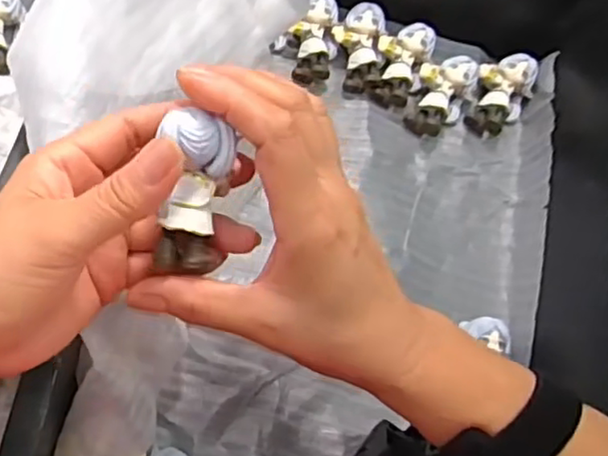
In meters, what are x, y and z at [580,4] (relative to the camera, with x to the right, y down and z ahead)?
(0.173, -0.144, 0.489)

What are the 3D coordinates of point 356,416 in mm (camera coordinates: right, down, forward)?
(31, 118, 404)

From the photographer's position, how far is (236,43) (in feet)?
1.260

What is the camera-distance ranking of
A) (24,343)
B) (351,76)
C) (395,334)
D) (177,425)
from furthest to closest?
(351,76) > (177,425) > (395,334) > (24,343)

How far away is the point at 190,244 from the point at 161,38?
142 millimetres

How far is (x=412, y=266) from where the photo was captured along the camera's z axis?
17.65 inches

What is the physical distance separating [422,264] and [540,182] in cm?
9.7

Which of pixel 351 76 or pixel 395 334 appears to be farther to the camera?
pixel 351 76

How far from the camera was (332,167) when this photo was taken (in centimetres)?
26.7

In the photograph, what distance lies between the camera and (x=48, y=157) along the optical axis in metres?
0.232

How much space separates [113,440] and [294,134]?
198 millimetres

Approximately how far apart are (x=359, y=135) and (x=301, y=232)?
0.244 metres

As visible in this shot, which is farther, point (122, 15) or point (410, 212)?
point (410, 212)

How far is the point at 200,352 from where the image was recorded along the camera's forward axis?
387mm

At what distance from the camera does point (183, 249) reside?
0.253m

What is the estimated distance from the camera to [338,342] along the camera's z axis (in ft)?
0.864

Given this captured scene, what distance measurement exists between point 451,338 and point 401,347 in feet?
0.084

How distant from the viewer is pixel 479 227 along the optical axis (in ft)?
1.587

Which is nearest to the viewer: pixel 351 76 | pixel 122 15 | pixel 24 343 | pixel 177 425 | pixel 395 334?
pixel 24 343

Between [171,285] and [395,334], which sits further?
[395,334]

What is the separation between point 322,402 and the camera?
405 millimetres

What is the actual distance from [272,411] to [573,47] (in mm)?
318

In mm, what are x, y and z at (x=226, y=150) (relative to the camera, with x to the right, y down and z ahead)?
(-31, -29, 247)
